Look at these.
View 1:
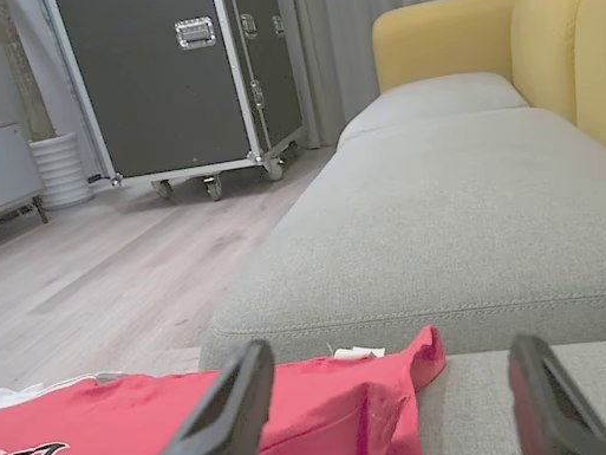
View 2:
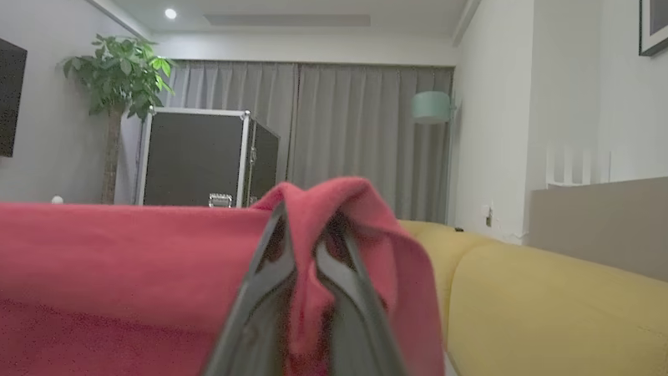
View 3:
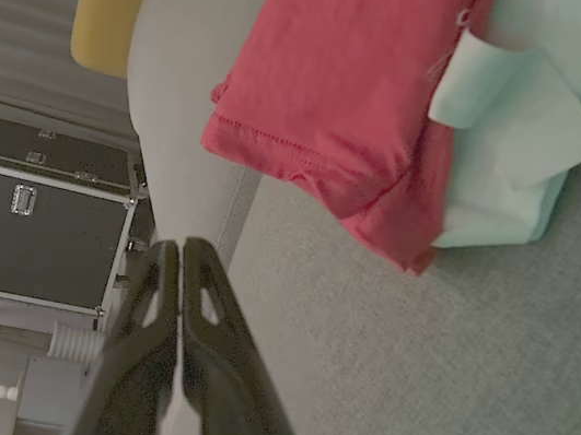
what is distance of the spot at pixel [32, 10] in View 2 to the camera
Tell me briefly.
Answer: About 8.4ft from the camera.
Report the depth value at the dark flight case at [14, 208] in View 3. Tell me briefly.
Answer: Looks like 8.2ft.
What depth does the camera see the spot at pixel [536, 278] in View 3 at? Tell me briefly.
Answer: 0.6ft from the camera.
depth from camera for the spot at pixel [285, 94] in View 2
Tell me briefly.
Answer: 12.5ft from the camera.
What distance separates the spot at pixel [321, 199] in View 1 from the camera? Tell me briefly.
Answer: 3.0ft, roughly.
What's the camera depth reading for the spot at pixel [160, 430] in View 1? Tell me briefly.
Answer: About 1.1ft from the camera.
